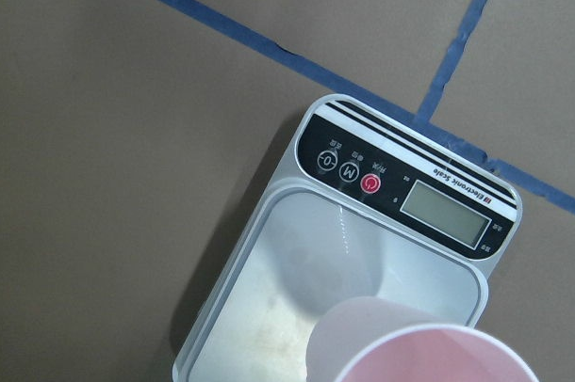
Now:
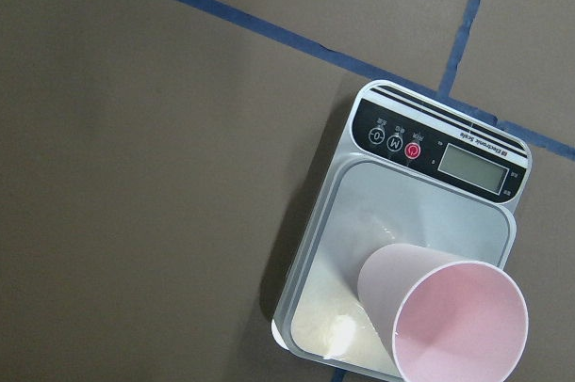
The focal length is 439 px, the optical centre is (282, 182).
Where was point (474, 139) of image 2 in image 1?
[451, 179]
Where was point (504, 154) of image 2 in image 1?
[488, 201]
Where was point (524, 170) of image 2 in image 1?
[511, 224]
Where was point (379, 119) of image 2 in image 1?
[332, 141]
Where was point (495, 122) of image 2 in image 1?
[484, 160]
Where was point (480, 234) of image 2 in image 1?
[441, 297]
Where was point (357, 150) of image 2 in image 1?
[301, 175]
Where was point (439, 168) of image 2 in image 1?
[402, 209]
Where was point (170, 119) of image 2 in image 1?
[86, 112]
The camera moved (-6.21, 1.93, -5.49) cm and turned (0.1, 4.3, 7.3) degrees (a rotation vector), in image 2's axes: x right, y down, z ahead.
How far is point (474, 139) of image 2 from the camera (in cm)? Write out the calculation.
In image 1: (451, 179)
Lens distortion: small
Without the rotation = (451, 179) rotated by (-0.1, -4.3, -7.3) degrees = (413, 161)
Shift in x = 413 − 474 = -61 px
Pixels from centre = 413 − 282 = 131 px
Depth = (focal length × move right − pixels from centre × move ahead) ÷ shift = (439 × (-6.21) − 131 × (-5.49)) ÷ (-61) = (-2726.19 − (-719.19)) ÷ (-61) = -2007 ÷ (-61) = 32.9 cm
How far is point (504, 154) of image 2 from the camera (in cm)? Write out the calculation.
In image 1: (488, 201)
Lens distortion: small
Without the rotation = (488, 201) rotated by (-0.1, -4.3, -7.3) degrees = (450, 178)
Shift in x = 450 − 504 = -54 px
Pixels from centre = 450 − 282 = 168 px
Depth = (focal length × move right − pixels from centre × move ahead) ÷ shift = (439 × (-6.21) − 168 × (-5.49)) ÷ (-54) = (-2726.19 − (-922.32)) ÷ (-54) = -1803.87 ÷ (-54) = 33.4 cm
